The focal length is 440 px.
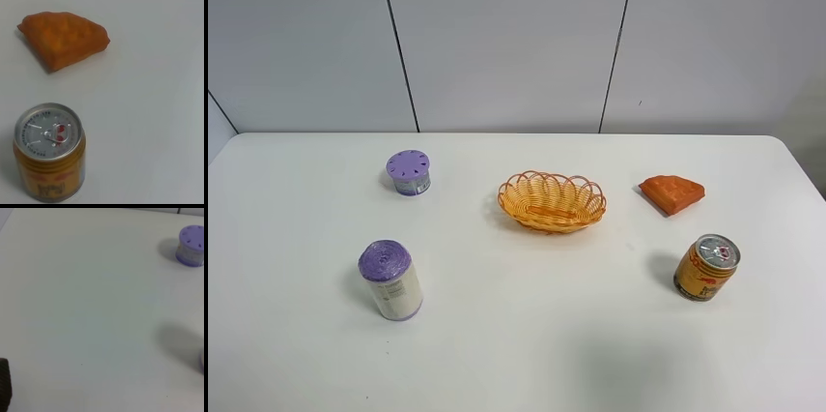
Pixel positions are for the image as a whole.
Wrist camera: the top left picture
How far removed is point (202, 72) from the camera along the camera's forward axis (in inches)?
21.77

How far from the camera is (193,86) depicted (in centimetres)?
53.7

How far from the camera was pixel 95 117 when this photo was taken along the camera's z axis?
501 mm

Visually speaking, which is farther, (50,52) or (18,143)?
(50,52)

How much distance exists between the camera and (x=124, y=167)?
464mm

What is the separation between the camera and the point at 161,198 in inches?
17.48

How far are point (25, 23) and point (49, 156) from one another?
0.23 m

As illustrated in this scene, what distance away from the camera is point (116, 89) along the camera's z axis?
529 mm

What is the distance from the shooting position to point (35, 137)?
1.260 feet

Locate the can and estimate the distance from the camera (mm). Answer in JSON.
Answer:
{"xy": [50, 152], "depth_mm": 376}

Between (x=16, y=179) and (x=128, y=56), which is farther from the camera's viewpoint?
(x=128, y=56)

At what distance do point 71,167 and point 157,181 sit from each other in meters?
0.11

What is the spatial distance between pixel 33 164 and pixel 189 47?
297mm

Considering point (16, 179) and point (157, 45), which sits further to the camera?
point (157, 45)

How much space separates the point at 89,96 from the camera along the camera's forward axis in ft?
1.71

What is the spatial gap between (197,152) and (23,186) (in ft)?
0.62

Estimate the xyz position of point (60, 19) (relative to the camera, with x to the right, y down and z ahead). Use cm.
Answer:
(-5.0, -10.1, 54.0)

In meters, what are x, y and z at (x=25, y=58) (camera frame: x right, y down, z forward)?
(-0.095, -0.055, 0.552)
